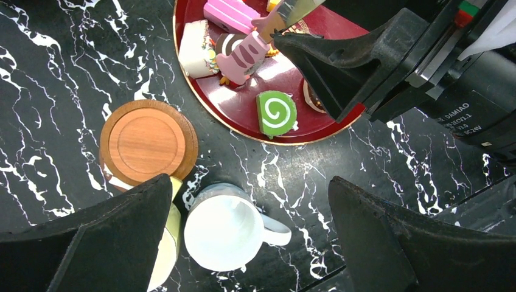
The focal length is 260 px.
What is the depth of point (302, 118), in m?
0.379
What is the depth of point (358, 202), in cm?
10.6
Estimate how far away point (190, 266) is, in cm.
37.6
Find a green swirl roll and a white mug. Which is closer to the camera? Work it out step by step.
Green swirl roll: pixel (274, 103), depth ≈ 33.7 cm
White mug: pixel (228, 229), depth ≈ 30.2 cm
Comparison: 30.2 < 33.7
Answer: white mug
